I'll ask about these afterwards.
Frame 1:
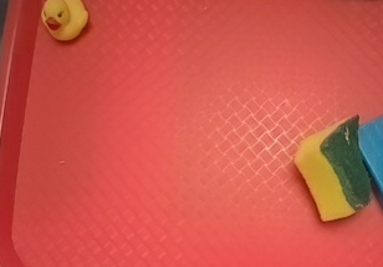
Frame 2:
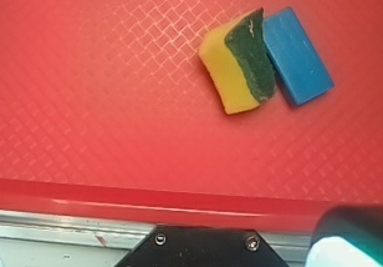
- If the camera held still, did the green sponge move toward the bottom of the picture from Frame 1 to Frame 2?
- No.
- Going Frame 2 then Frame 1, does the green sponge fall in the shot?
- Yes.
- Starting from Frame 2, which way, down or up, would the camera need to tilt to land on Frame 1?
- Up.
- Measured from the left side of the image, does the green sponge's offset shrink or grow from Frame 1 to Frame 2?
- Shrink.
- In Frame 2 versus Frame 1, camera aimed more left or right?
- Right.
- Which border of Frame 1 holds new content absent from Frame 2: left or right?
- Left.
